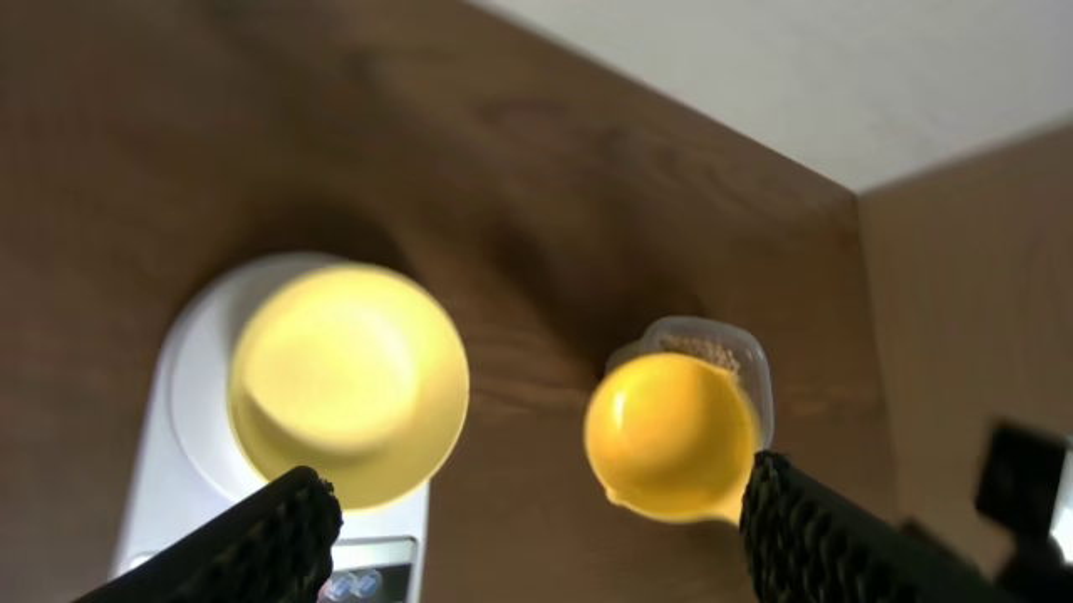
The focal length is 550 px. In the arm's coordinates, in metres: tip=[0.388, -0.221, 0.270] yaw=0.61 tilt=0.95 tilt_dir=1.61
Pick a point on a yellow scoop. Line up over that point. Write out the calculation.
Yellow scoop: at (673, 434)
Where the gripper would land: (243, 470)
Offset right in the image ≈ 0.123 m
Offset up in the image ≈ 0.018 m
Image right, in the arm's axes = (cos(yaw), sin(yaw)) = (cos(0.61), sin(0.61)) = (0.820, 0.573)
Image up, in the arm's axes = (-sin(yaw), cos(yaw)) = (-0.573, 0.820)
Move = offset right · image right + offset up · image up = 0.123 · (0.820, 0.573) + 0.018 · (-0.573, 0.820) = (0.091, 0.085) m
New position = tip + move = (0.388, -0.221) + (0.091, 0.085) = (0.479, -0.136) m
Length of the move = √(0.091² + 0.085²) = 0.125 m
Lined up already (within 0.02 m)? 0.125 ≥ 0.02, so no
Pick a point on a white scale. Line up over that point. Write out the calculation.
White scale: at (195, 476)
Where the gripper would land: (243, 470)
Offset right in the image ≈ -0.024 m
Offset up in the image ≈ -0.004 m
Image right, in the arm's axes = (cos(yaw), sin(yaw)) = (cos(0.61), sin(0.61)) = (0.820, 0.573)
Image up, in the arm's axes = (-sin(yaw), cos(yaw)) = (-0.573, 0.820)
Move = offset right · image right + offset up · image up = -0.024 · (0.820, 0.573) + (-0.004) · (-0.573, 0.820) = (-0.017, -0.017) m
New position = tip + move = (0.388, -0.221) + (-0.017, -0.017) = (0.371, -0.238) m
Length of the move = √((-0.017)² + (-0.017)²) = 0.024 m
Lined up already (within 0.02 m)? 0.024 ≥ 0.02, so no
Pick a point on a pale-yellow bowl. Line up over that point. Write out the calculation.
Pale-yellow bowl: at (347, 396)
Where the gripper would land: (243, 470)
Offset right in the image ≈ 0.040 m
Offset up in the image ≈ 0.040 m
Image right, in the arm's axes = (cos(yaw), sin(yaw)) = (cos(0.61), sin(0.61)) = (0.820, 0.573)
Image up, in the arm's axes = (-sin(yaw), cos(yaw)) = (-0.573, 0.820)
Move = offset right · image right + offset up · image up = 0.040 · (0.820, 0.573) + 0.040 · (-0.573, 0.820) = (0.010, 0.056) m
New position = tip + move = (0.388, -0.221) + (0.010, 0.056) = (0.398, -0.165) m
Length of the move = √(0.010² + 0.056²) = 0.057 m
Lined up already (within 0.02 m)? 0.057 ≥ 0.02, so no
